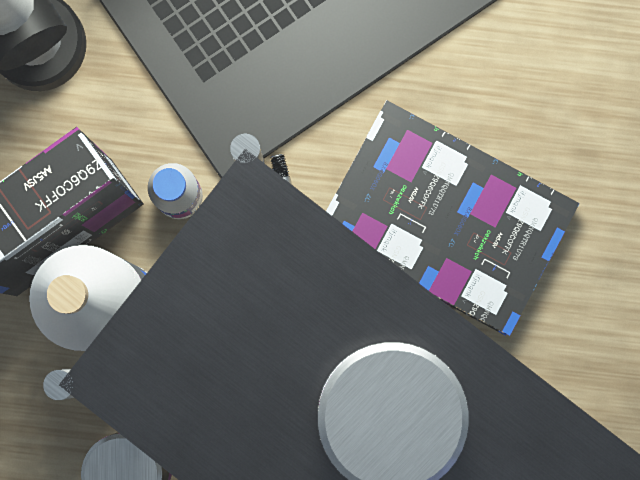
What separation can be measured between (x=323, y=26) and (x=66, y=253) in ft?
1.306

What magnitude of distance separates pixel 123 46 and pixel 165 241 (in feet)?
0.662

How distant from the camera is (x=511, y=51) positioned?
4.833ft

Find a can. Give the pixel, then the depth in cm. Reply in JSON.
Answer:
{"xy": [393, 415], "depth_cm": 82.0}

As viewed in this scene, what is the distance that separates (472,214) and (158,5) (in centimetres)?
37.6

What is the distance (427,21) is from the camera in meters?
1.463

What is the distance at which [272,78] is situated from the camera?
4.785ft

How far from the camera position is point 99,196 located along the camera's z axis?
127.4cm

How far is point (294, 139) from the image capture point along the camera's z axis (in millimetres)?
1466

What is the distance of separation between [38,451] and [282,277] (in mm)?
661

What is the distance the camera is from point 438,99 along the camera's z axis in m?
1.469

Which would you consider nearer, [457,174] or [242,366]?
[242,366]

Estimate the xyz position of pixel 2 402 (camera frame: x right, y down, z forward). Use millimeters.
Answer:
(-314, 160, 1445)

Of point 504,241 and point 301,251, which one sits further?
point 504,241

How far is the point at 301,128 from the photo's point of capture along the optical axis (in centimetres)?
145.5

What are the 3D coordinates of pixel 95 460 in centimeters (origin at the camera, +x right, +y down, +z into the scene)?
(-20.4, 20.1, 133.2)

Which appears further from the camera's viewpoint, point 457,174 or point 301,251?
point 457,174

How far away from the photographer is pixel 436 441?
819 mm
